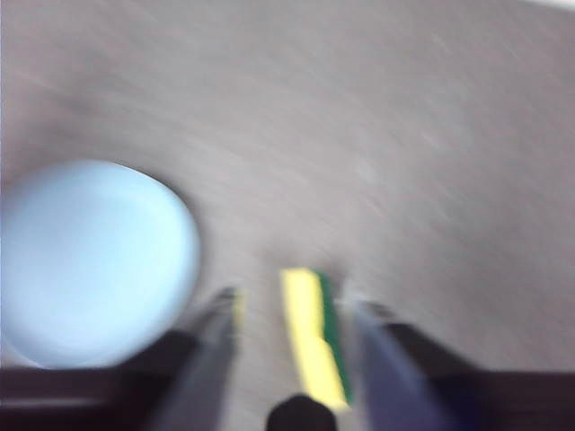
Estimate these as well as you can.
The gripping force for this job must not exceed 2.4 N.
Prompt: Give the depth of the sponge located at (314, 338) relative to the camera. I need it in metres.
Response: around 0.312m

Prompt: I want to know how far the surface at (165, 136) is from the camera. I need it in metres.
Response: around 0.466m

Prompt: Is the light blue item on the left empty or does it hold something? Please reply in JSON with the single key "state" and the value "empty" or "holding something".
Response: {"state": "empty"}

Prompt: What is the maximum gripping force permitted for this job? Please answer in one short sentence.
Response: The maximum permitted gripping force is 2.4 N.

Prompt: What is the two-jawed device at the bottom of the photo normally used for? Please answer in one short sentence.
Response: It is normally used for grasping and holding objects.

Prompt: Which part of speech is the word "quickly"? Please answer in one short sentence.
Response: The word "quickly" is an adverb.

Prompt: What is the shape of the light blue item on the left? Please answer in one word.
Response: Round

